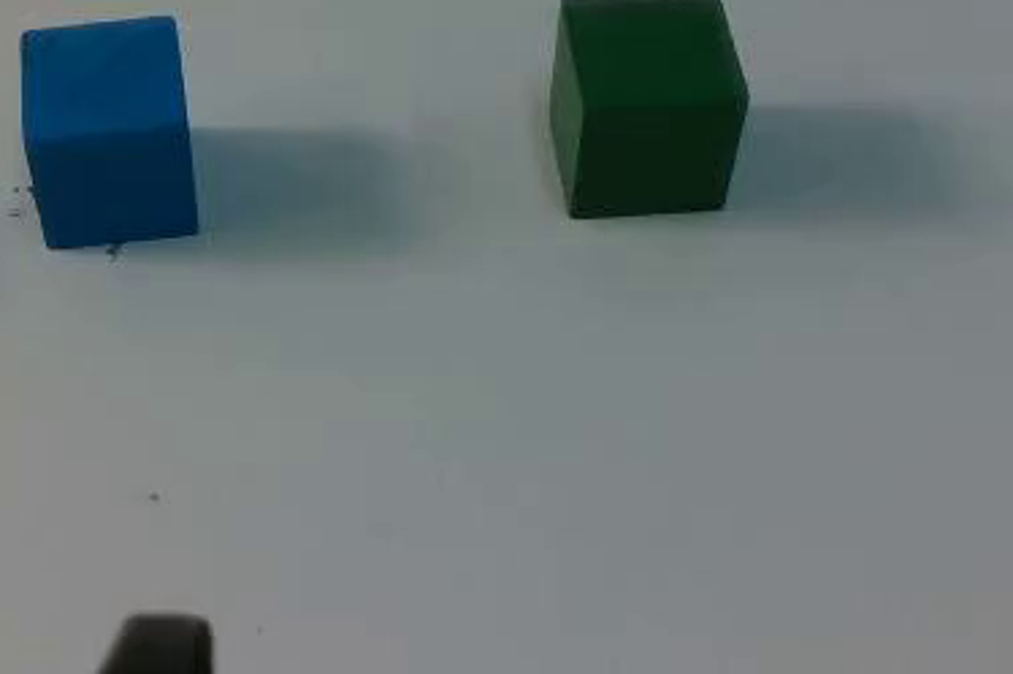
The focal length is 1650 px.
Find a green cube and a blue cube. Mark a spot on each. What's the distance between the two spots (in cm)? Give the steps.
Green cube: at (651, 101), depth ≈ 48.3 cm
Blue cube: at (109, 128), depth ≈ 48.5 cm
Difference in the image plane ≈ 15.9 cm
Depth difference = 48.5 - 48.3 = 0.2 cm
Distance = sqrt(difference in the image plane^2 + depth difference^2) = sqrt(15.9^2 + 0.2^2) = 15.9 cm
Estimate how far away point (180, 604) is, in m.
0.439
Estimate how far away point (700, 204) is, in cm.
51.8
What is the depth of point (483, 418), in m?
0.474
